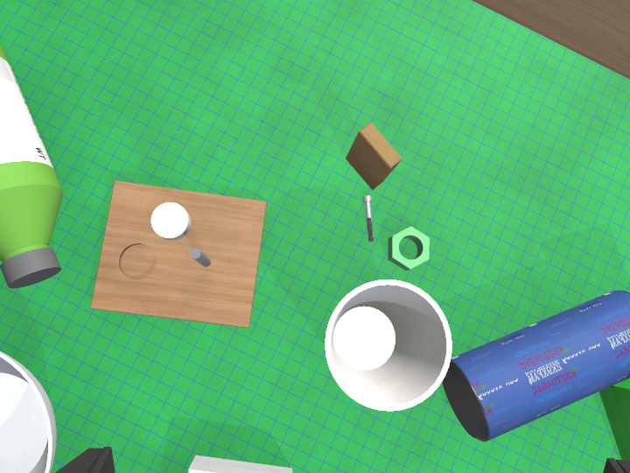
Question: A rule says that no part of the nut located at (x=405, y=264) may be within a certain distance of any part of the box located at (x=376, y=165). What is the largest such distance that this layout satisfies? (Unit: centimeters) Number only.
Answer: 4

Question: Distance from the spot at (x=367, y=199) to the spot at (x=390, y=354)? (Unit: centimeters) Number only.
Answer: 11

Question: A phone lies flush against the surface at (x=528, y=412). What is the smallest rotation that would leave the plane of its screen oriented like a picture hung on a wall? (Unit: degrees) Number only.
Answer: 55

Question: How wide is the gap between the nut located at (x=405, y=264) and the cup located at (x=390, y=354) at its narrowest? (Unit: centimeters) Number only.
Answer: 3

